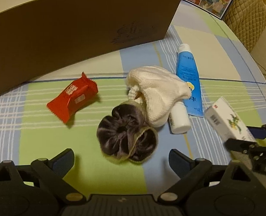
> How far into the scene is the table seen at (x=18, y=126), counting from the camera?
Approximately 17.0 cm.
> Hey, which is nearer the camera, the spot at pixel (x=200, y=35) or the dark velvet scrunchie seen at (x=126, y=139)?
The dark velvet scrunchie seen at (x=126, y=139).
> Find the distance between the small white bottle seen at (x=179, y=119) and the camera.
20.0 cm from the camera.
